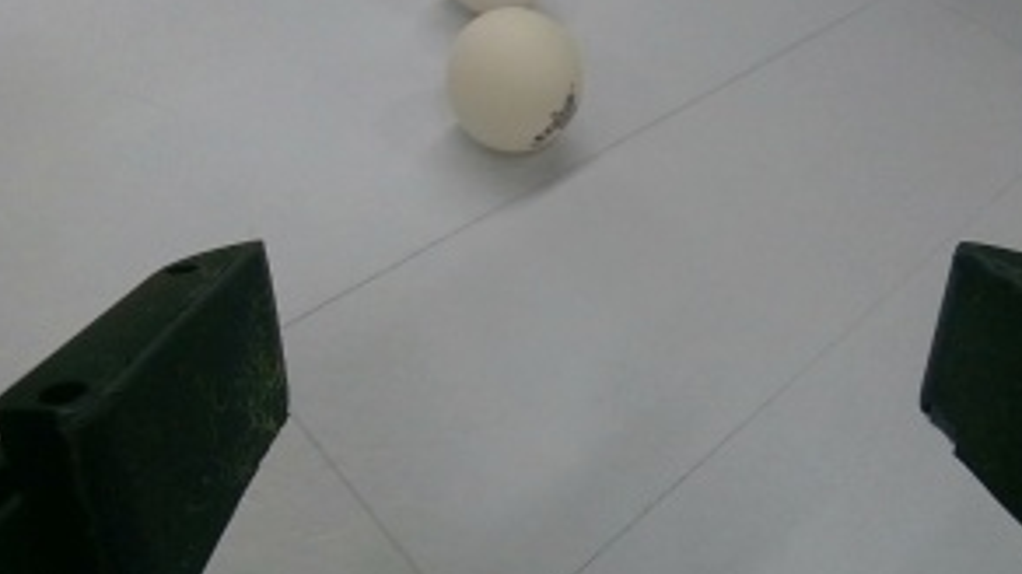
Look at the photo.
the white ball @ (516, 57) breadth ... 3.6 centimetres.
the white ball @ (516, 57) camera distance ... 20.7 centimetres.
